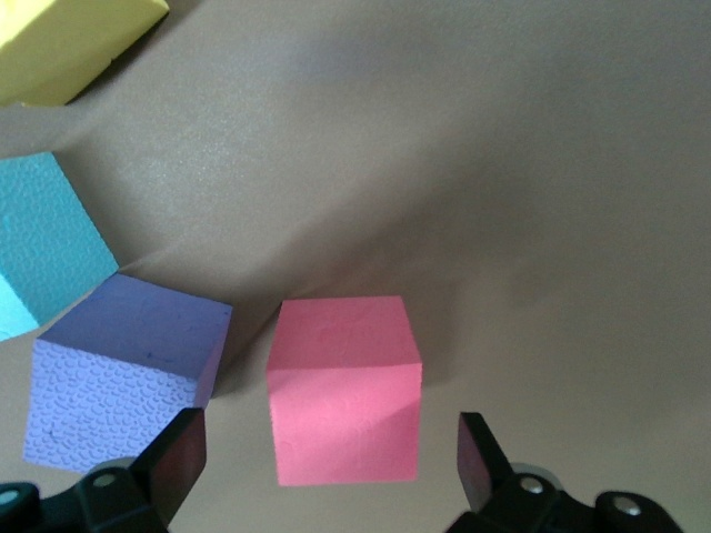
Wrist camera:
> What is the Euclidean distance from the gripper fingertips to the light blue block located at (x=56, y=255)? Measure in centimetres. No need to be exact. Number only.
13
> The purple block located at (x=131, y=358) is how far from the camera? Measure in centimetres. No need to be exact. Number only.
16
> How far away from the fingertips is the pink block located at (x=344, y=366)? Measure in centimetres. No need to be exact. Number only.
3
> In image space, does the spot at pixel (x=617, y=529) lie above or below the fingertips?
below
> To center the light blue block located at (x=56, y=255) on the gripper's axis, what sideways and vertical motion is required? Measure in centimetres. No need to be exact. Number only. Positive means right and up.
[-11, 7]
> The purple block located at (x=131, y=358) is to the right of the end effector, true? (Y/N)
N
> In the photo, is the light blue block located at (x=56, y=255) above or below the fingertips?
above
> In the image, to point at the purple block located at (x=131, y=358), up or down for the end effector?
up
